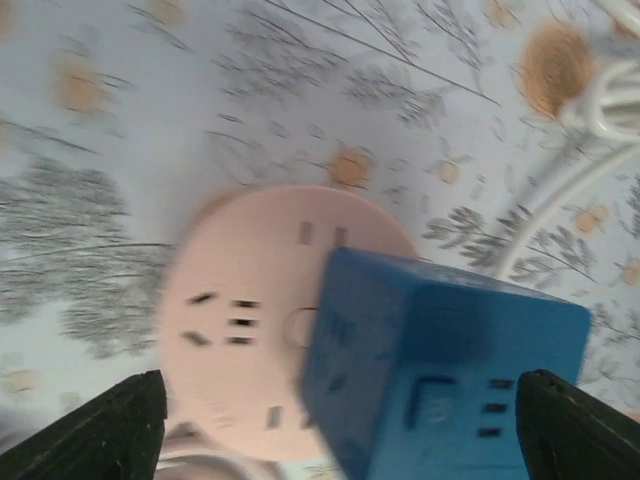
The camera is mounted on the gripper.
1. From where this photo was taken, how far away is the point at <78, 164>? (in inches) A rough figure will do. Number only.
6
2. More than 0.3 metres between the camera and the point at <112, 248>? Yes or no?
no
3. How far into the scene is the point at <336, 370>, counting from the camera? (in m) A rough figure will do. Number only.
0.12
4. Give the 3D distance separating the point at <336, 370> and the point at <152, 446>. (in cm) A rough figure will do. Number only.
5
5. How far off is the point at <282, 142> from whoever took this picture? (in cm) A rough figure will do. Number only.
17
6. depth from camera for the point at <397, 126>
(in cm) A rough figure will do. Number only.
19
